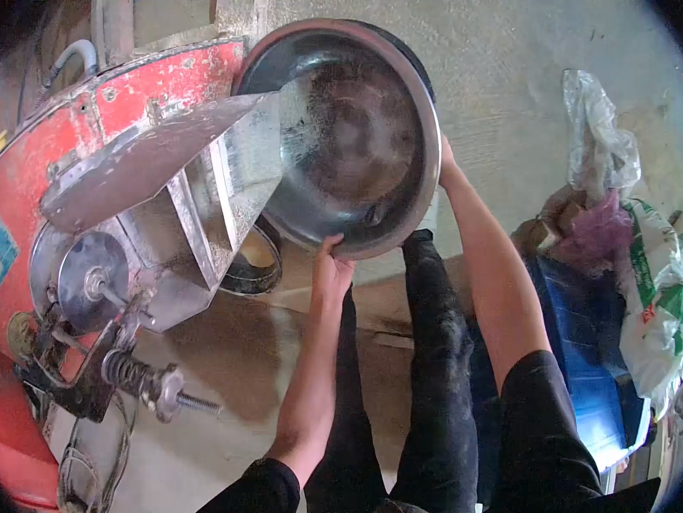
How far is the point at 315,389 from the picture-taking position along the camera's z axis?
37.1cm

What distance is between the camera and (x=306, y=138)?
0.518m

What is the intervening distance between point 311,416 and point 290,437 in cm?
4.8

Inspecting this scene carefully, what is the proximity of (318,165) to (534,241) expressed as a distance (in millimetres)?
722

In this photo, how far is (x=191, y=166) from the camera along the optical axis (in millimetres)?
291

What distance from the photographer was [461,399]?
31.4 centimetres

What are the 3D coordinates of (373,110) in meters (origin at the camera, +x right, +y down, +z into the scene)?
(0.059, -0.262, 0.418)

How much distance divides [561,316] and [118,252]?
0.883m

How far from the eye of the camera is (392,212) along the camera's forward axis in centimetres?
47.2

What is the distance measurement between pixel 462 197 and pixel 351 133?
24.4 cm

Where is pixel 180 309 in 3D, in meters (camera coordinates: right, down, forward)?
(-0.206, 0.068, 0.286)

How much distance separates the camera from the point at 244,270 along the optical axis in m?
1.015

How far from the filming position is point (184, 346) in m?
1.107

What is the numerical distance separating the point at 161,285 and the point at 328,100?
434 mm

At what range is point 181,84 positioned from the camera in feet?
0.912

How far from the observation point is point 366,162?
1.616 feet

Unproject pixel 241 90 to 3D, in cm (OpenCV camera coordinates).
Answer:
(-19.0, -31.7, 39.9)
